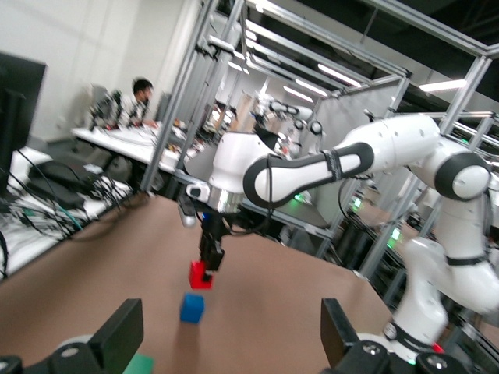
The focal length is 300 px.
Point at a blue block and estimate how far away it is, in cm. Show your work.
Pixel: (192, 304)
Endpoints: (182, 306), (204, 311)
Apparent size = sqrt((204 - 182)**2 + (311 - 306)**2) = 23 px
True size ~ 5.6 cm
Distance = focal length * true size / apparent size = 300 * 5.6 / 23 = 73.0 cm
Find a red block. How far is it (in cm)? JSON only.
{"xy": [198, 266], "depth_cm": 72.2}
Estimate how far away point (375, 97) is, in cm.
235.4
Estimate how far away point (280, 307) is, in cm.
99.2
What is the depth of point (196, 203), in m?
0.679
